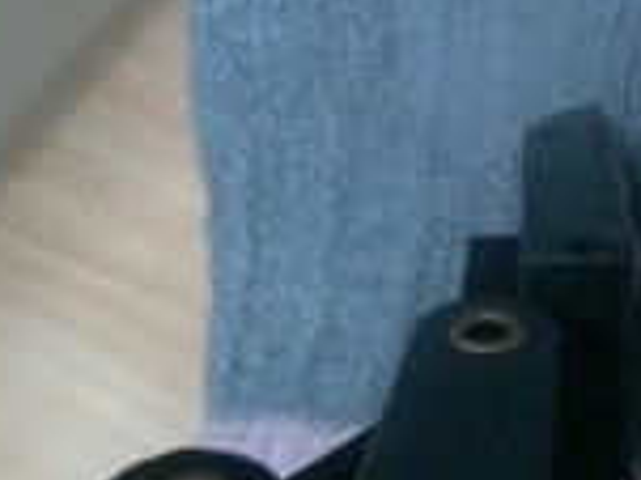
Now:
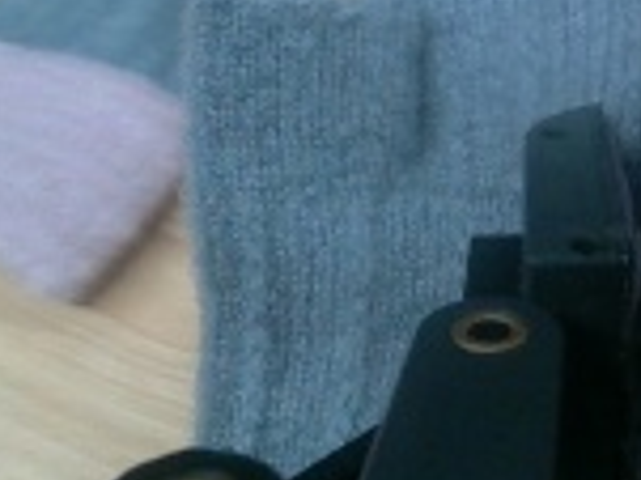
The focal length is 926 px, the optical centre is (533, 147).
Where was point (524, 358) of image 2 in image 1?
on the gripper
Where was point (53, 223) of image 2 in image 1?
out of view
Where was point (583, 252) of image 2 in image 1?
on the gripper
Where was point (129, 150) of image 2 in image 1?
out of view
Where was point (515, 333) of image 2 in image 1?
on the gripper
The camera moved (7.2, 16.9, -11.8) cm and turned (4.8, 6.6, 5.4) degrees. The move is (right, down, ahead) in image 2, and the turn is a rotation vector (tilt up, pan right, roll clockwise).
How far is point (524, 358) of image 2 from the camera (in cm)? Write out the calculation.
Match in image 1: it moves with the camera, so can't triangulate
Depth ≈ 6.6 cm
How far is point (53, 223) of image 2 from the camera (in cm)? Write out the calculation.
Match in image 1: out of view, so can't triangulate
Depth ≈ 19.5 cm
